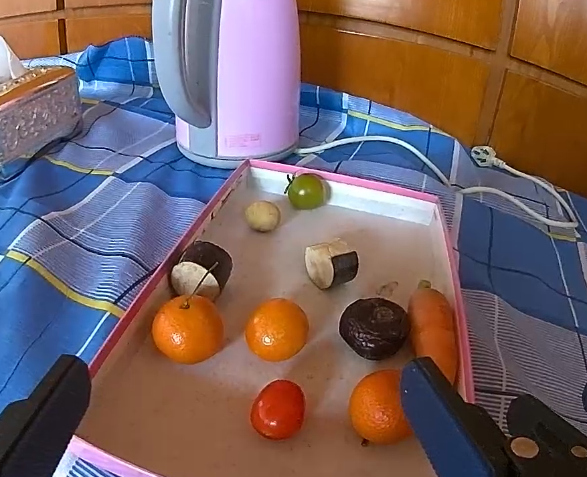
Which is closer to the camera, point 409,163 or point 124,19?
point 409,163

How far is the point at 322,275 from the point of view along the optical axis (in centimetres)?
28.2

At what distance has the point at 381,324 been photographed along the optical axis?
0.769 ft

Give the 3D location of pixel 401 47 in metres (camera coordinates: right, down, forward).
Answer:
(0.157, -0.265, 0.518)

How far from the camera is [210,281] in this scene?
246mm

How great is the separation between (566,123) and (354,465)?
56.3 centimetres

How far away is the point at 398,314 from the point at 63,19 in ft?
2.573

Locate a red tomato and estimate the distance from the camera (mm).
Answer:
[278,409], 180 mm

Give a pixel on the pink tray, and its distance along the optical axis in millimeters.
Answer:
(148, 292), 227 millimeters

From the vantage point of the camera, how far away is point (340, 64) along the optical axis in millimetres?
556

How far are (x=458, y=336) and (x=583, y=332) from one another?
0.174 m

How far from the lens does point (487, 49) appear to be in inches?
19.11

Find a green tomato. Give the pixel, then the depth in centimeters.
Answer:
(306, 191), 35.8 centimeters

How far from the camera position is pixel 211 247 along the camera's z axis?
0.257 meters

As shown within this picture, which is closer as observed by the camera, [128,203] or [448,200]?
[128,203]

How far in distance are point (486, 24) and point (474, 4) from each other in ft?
0.104

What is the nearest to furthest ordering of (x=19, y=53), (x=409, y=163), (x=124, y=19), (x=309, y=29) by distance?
(x=409, y=163) < (x=309, y=29) < (x=124, y=19) < (x=19, y=53)

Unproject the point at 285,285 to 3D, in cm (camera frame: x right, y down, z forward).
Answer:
(-0.5, 3.3, 28.5)

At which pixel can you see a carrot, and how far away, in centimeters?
[434,328], 22.8 centimeters

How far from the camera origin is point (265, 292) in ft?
0.907

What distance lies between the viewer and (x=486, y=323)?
0.931 ft
